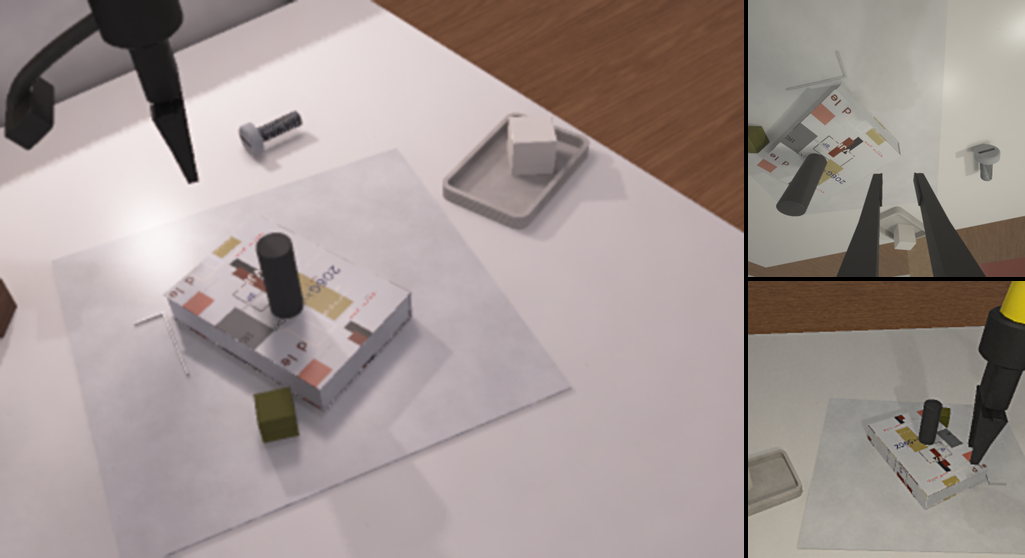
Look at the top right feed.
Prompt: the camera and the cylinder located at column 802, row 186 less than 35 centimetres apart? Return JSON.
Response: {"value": true}

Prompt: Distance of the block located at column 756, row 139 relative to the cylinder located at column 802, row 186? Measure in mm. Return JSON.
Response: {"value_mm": 122}

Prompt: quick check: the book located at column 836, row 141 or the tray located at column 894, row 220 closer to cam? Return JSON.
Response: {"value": "book"}

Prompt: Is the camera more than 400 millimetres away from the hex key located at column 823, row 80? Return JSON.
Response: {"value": false}

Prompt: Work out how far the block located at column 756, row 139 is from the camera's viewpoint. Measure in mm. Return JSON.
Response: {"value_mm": 226}

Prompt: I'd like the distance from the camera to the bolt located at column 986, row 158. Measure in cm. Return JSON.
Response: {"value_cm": 24.2}

